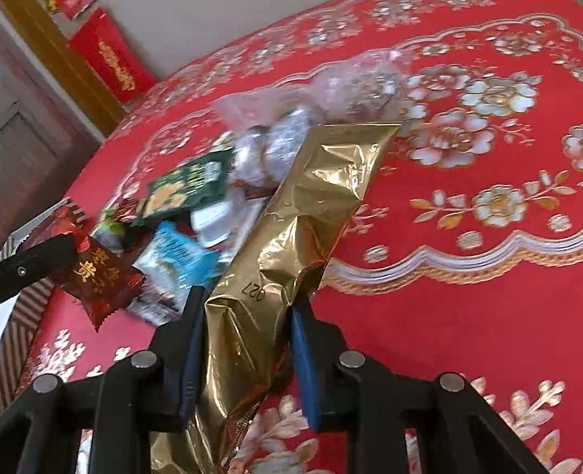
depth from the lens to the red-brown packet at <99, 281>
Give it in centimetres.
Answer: It's roughly 17.2 cm from the lens.
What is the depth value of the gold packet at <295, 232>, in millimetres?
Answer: It's 116 mm away.
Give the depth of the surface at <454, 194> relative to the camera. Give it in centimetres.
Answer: The camera is 17.3 cm from the surface at <454, 194>.
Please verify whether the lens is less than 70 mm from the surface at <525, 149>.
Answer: nope
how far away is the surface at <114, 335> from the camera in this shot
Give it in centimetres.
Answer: Roughly 22.3 cm.
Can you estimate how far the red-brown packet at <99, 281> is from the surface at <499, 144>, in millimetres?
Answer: About 257 mm.
